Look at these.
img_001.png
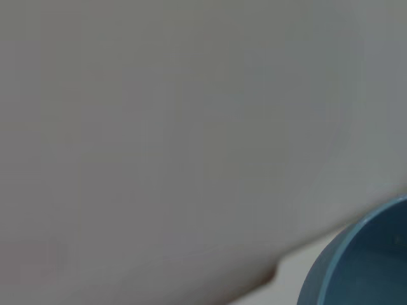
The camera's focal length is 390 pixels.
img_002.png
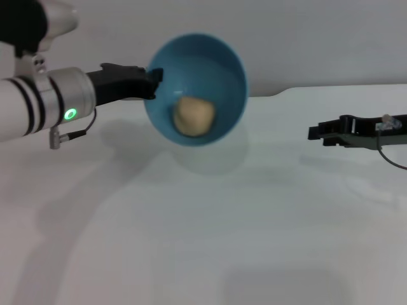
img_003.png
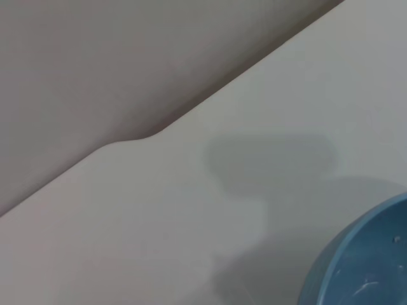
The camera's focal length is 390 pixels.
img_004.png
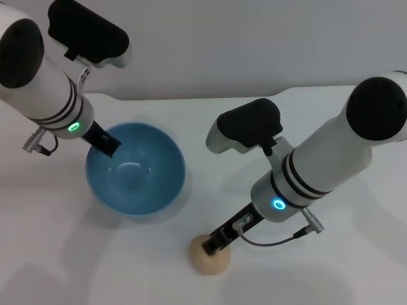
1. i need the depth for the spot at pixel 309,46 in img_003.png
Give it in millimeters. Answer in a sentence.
In camera coordinates, the spot at pixel 309,46 in img_003.png has a depth of 363 mm.
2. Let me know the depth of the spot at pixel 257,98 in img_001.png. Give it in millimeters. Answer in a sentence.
The camera is separated from the spot at pixel 257,98 in img_001.png by 358 mm.
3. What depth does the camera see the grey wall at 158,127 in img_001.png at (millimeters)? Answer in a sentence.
The grey wall at 158,127 in img_001.png is at a depth of 315 mm.
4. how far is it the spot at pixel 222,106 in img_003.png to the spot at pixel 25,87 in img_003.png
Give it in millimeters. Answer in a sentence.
The distance of the spot at pixel 222,106 in img_003.png from the spot at pixel 25,87 in img_003.png is about 168 mm.
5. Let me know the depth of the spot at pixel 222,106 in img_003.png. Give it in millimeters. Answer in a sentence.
In camera coordinates, the spot at pixel 222,106 in img_003.png has a depth of 362 mm.
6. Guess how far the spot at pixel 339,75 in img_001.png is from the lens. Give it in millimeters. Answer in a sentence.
The camera depth at the spot at pixel 339,75 in img_001.png is 410 mm.
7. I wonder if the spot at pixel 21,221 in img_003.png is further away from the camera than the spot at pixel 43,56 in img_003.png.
yes
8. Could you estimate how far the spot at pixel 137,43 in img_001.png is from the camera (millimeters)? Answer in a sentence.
As far as I can tell, the spot at pixel 137,43 in img_001.png is 267 mm from the camera.
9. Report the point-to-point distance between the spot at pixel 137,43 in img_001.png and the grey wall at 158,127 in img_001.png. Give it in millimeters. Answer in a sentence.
The straight-line distance between the spot at pixel 137,43 in img_001.png and the grey wall at 158,127 in img_001.png is 73 mm.
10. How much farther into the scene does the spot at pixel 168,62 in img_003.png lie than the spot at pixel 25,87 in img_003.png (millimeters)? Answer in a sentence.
Measured from the camera, the spot at pixel 168,62 in img_003.png sits behind the spot at pixel 25,87 in img_003.png by 66 mm.
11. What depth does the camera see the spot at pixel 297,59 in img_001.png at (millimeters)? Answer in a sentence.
The spot at pixel 297,59 in img_001.png lies at roughly 358 mm from the camera.
